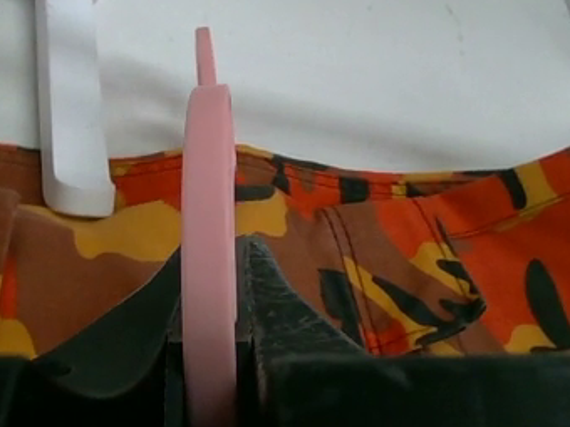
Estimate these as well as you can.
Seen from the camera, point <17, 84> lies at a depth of 35.0 centimetres.
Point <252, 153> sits 38.0 centimetres from the camera.
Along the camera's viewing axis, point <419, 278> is 35.8 centimetres out.
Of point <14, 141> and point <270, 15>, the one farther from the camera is point <270, 15>.
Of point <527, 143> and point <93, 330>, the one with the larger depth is point <527, 143>.
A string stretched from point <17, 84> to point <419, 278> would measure 24.4 centimetres.
